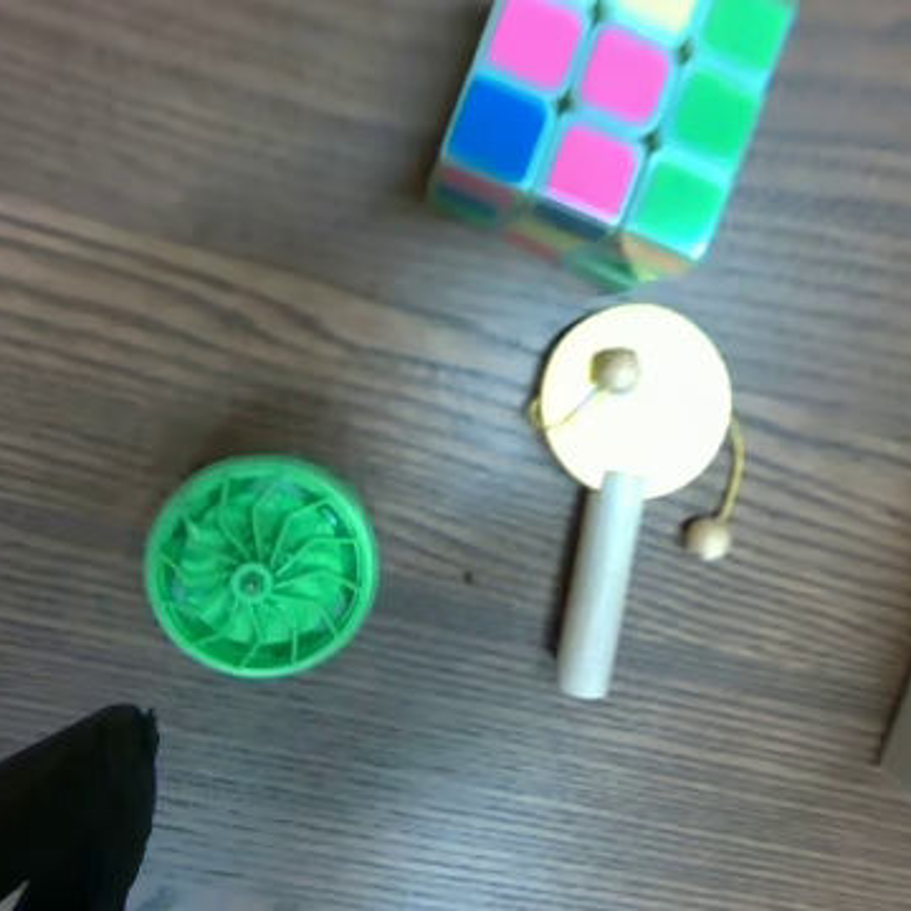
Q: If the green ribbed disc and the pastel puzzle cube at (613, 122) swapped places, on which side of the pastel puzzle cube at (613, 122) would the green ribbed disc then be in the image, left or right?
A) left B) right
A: B
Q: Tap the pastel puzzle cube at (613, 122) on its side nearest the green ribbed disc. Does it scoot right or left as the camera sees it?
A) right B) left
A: A
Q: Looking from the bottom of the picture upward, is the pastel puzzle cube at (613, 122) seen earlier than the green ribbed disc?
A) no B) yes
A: A
